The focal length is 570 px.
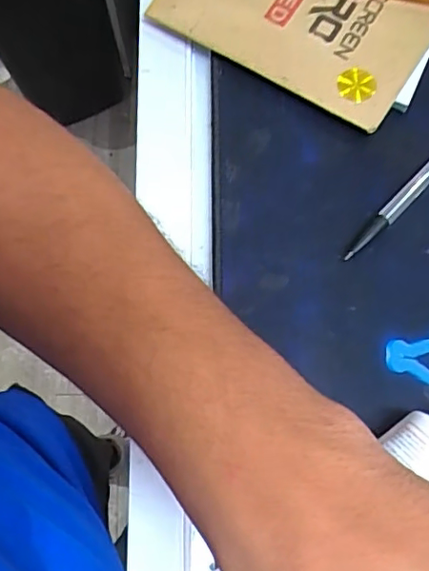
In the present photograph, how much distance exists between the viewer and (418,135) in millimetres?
293

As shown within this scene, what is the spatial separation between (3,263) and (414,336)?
0.604 feet

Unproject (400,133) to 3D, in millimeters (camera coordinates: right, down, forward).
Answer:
(94, -75, 297)

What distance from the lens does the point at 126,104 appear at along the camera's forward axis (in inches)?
58.54

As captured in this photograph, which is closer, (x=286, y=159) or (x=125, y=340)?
(x=125, y=340)

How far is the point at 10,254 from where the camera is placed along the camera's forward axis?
0.19 metres

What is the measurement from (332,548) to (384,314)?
0.16m

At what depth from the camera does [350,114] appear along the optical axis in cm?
29.5

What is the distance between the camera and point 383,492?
0.448 feet

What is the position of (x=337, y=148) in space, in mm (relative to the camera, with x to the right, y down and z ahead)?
(62, -68, 297)

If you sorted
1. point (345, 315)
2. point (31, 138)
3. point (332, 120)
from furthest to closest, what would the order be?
point (332, 120), point (345, 315), point (31, 138)

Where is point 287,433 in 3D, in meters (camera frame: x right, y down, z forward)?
(0.019, 0.039, 0.145)

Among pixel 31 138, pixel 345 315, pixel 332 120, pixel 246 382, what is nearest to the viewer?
pixel 246 382

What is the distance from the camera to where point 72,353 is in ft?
0.60

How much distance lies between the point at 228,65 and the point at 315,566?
0.840 ft

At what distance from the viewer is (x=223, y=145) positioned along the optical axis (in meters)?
0.30

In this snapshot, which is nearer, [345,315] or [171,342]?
[171,342]

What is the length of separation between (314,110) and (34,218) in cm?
17.0

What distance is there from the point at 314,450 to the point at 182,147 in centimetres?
29.1

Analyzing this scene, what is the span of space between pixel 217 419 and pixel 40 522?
0.18 m

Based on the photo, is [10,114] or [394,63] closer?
[10,114]

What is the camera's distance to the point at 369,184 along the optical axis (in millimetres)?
288

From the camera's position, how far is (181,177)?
0.43m
